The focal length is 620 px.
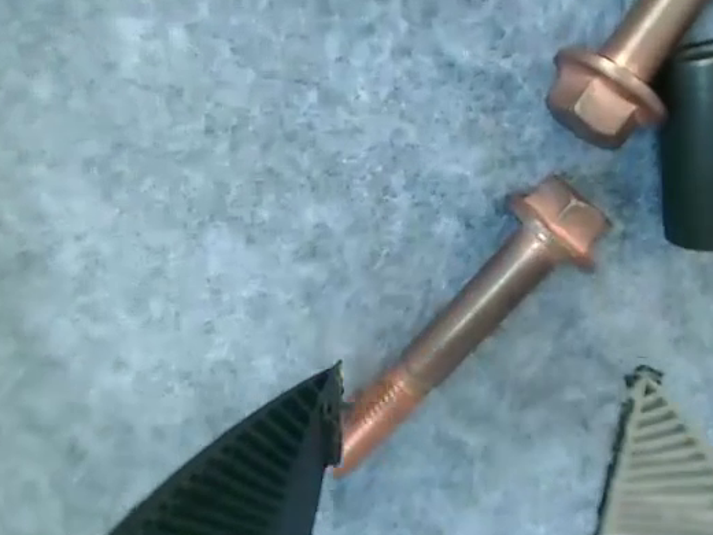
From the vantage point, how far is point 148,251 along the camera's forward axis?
0.116m

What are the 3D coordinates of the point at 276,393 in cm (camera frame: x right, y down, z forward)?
(-1.7, 2.6, 13.0)

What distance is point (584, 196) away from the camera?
114 mm

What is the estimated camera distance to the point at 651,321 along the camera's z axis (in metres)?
0.126

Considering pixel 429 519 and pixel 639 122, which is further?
pixel 429 519

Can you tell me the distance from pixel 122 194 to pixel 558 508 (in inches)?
4.69

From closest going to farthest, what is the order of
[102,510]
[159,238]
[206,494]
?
1. [206,494]
2. [159,238]
3. [102,510]

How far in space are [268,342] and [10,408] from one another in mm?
55

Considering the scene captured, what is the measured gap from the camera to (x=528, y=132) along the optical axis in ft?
0.358

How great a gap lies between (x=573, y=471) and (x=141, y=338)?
100 millimetres

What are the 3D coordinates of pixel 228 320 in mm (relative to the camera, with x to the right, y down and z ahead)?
(-25, 10, 122)

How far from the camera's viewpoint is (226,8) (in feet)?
0.327

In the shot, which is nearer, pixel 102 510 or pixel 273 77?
pixel 273 77

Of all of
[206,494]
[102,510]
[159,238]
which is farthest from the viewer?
[102,510]

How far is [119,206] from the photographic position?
0.112 meters

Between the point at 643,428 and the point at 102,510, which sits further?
the point at 102,510

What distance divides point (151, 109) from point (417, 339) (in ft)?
0.212

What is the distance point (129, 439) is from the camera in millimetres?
133

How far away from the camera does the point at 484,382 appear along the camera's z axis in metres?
0.130

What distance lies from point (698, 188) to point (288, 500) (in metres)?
0.083

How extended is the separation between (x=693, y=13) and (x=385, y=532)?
124 millimetres

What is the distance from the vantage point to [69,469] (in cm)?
13.6

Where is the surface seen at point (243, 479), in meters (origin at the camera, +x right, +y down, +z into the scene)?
(-0.017, 0.032, 0.094)
